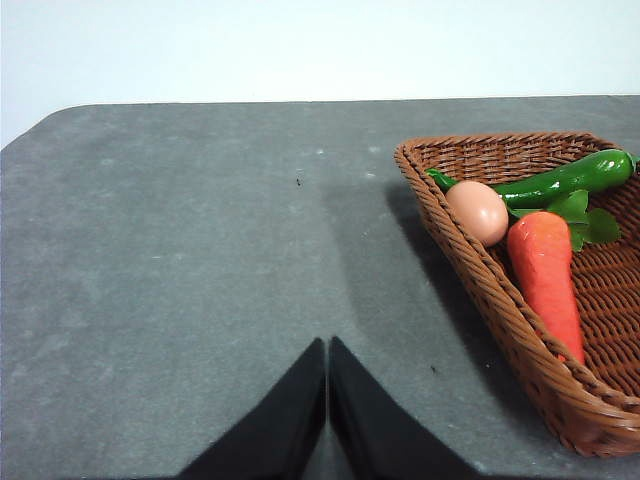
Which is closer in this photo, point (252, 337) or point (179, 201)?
point (252, 337)

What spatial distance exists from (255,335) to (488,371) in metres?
0.144

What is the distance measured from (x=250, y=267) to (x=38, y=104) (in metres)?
0.529

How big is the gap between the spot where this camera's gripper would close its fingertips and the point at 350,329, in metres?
0.177

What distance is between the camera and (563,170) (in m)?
0.378

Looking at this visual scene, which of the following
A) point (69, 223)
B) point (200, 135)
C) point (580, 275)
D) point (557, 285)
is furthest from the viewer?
point (200, 135)

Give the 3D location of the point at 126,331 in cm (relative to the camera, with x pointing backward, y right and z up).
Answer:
(-29.5, -13.0, -5.9)

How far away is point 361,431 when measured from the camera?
0.077 m

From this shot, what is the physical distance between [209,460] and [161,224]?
36.0cm

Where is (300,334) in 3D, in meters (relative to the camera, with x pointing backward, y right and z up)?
(-0.294, -0.017, -0.061)

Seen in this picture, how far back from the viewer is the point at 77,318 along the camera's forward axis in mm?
304

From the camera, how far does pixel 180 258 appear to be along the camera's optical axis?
0.361 m

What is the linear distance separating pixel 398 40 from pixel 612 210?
42.5 centimetres

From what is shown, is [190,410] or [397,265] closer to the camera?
[190,410]

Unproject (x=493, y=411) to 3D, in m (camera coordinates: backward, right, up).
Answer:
(-0.246, 0.090, -0.092)

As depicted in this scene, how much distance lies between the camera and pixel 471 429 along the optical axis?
0.779 feet

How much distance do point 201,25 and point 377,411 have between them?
670 millimetres

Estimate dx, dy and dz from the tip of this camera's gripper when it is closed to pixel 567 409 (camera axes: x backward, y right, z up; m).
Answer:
(-0.064, 0.097, -0.040)

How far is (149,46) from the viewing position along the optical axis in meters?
0.643

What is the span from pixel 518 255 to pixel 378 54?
1.579 feet

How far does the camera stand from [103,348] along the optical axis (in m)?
0.282

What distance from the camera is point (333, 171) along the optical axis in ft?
1.637

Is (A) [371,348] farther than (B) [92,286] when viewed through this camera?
No

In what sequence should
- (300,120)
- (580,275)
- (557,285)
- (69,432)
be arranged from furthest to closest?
1. (300,120)
2. (580,275)
3. (557,285)
4. (69,432)

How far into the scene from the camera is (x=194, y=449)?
8.95 inches

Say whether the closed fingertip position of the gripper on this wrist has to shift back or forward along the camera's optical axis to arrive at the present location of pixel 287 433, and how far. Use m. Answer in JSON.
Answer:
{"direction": "back", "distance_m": 0.046}

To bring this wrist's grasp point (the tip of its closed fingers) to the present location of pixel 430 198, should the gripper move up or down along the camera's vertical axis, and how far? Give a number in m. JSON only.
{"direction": "up", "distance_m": 0.059}
